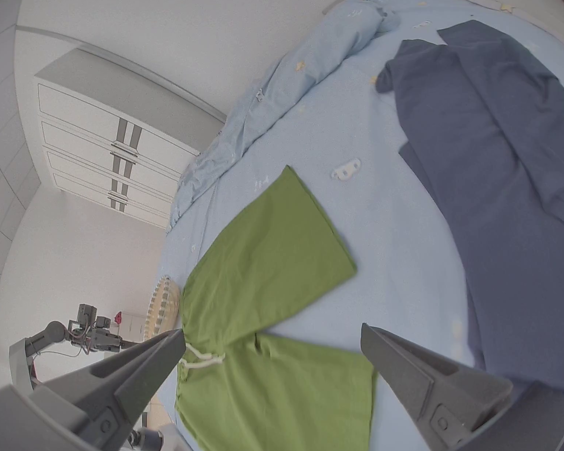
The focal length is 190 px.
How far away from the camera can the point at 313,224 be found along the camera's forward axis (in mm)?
278

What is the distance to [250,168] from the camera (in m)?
0.546

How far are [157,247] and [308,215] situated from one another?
334.6 cm

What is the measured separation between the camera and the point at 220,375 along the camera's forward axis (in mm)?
278

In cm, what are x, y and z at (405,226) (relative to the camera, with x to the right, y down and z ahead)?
(13.5, -0.1, 18.9)

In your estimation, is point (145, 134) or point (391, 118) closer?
point (391, 118)

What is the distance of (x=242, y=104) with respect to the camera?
694 mm

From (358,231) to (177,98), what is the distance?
1812mm

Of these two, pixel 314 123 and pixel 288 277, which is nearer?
pixel 288 277

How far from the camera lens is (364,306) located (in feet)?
0.612

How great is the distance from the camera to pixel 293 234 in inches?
11.73

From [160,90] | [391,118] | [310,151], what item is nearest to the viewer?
[391,118]

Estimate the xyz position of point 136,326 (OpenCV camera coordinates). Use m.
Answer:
(-2.289, 1.567, 2.243)

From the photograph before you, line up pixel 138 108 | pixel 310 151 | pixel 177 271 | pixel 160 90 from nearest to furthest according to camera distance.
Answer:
pixel 310 151 → pixel 177 271 → pixel 138 108 → pixel 160 90

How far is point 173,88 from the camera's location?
1253 millimetres

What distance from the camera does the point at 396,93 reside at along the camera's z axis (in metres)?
0.235

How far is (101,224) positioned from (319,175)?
137.22 inches

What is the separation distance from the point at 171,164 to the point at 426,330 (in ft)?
5.646

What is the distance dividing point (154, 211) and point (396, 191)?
238.9 centimetres

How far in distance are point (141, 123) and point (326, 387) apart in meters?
1.594

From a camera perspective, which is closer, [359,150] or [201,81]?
[359,150]

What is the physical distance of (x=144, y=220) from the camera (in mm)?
2127

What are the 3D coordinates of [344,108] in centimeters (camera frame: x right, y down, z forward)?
(12.4, -22.9, 33.4)
